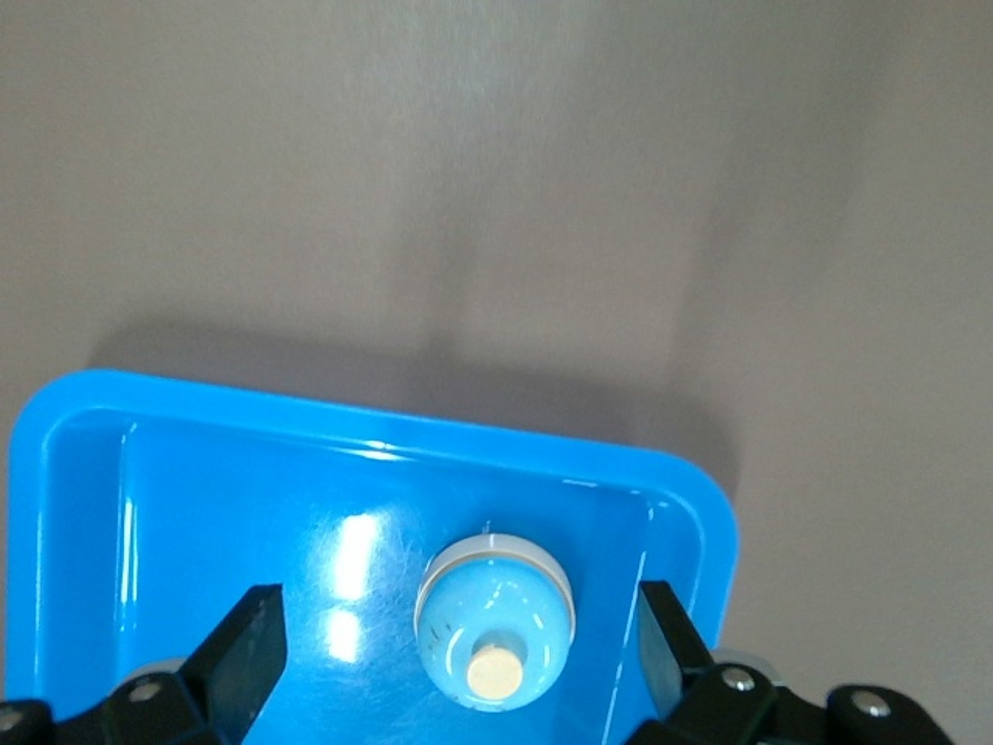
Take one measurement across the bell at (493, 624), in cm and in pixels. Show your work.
Actual size ≈ 6.3 cm
Endpoints: (473, 707), (515, 536)
Size in the image = sqrt((515 - 473)^2 + (707 - 536)^2) = 176 px
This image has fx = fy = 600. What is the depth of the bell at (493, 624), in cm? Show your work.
Depth = focal length * actual size / size in the image = 600 * 6.3 / 176 = 21.5 cm
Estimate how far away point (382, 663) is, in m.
0.257
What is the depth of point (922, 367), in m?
0.233
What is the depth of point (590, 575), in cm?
24.8
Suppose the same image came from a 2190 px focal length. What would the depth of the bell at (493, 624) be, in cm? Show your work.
Depth = focal length * actual size / size in the image = 2190 * 6.3 / 176 = 78.4 cm
